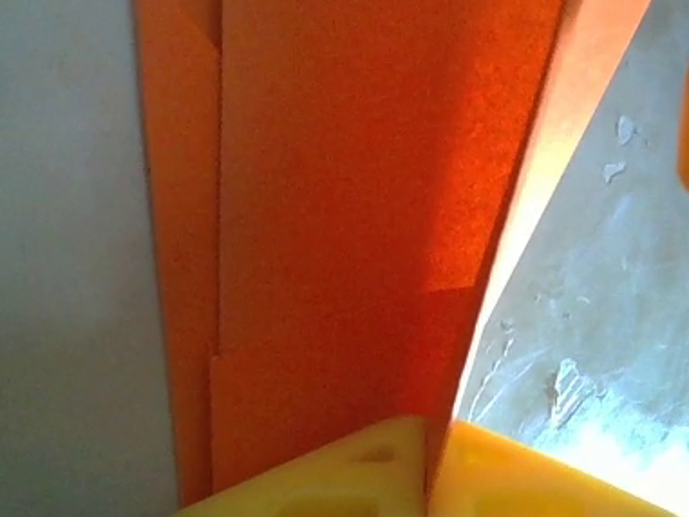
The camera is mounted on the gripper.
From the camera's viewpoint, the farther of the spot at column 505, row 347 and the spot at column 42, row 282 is the spot at column 505, row 347.
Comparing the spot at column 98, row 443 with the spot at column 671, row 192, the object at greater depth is the spot at column 671, row 192.
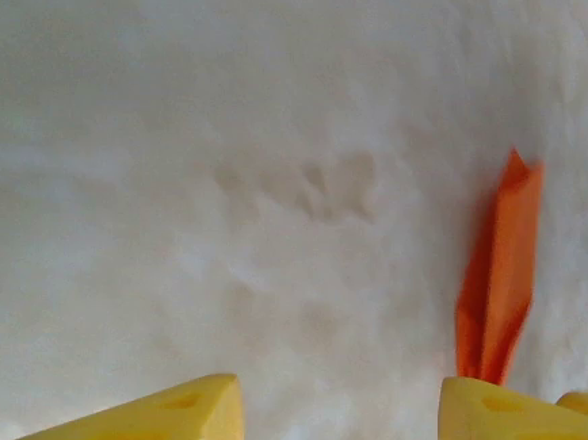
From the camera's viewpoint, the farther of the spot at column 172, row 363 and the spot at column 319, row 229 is the spot at column 319, row 229.
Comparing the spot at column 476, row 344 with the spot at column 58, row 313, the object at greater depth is the spot at column 476, row 344.
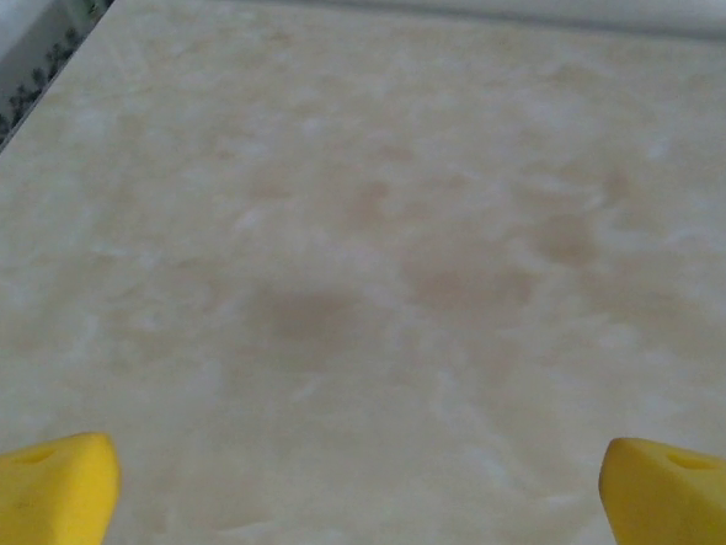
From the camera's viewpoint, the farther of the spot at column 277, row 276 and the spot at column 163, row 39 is the spot at column 163, row 39.
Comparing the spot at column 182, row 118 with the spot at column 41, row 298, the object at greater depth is the spot at column 182, row 118.
